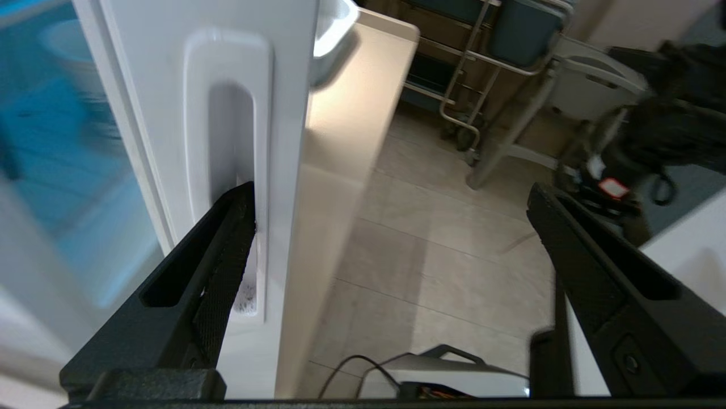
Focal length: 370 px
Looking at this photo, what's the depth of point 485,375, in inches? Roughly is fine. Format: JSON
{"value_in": 43}

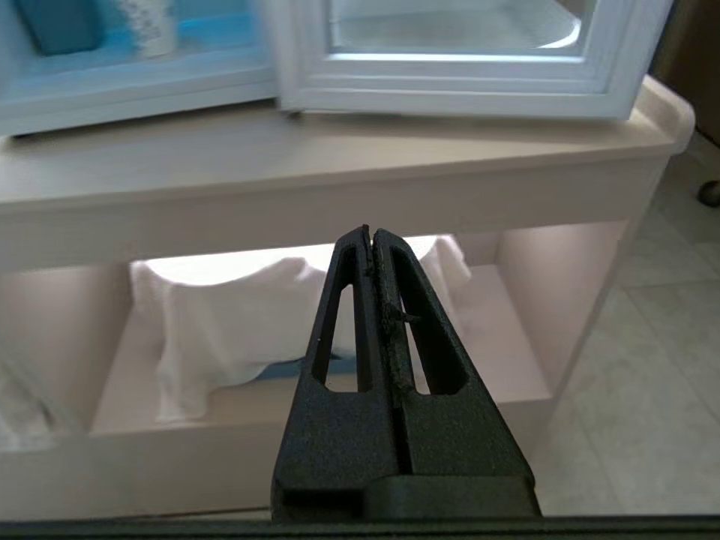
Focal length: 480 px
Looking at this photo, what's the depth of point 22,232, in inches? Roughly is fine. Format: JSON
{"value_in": 20}

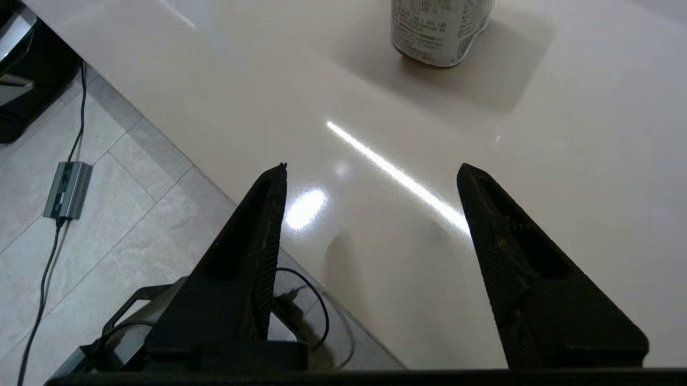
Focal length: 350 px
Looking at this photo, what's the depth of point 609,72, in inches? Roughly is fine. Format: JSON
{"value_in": 7}

